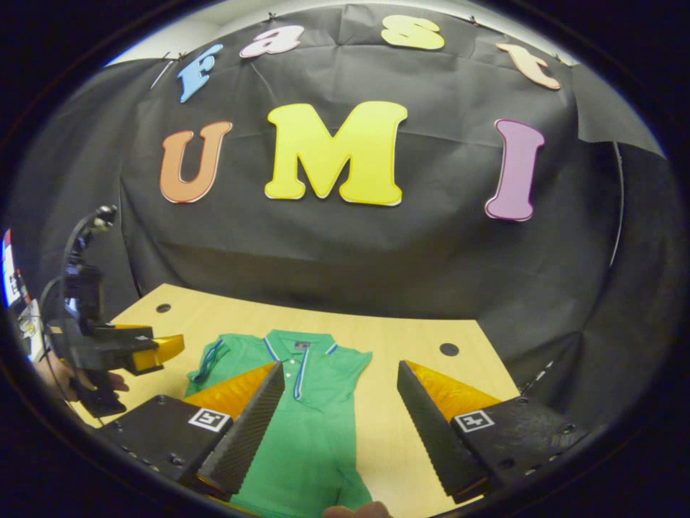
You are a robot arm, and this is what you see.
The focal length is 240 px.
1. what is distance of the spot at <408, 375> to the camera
around 4.6 inches
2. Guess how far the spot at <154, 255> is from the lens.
around 26.1 inches
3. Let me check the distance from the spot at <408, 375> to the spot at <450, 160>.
around 20.6 inches
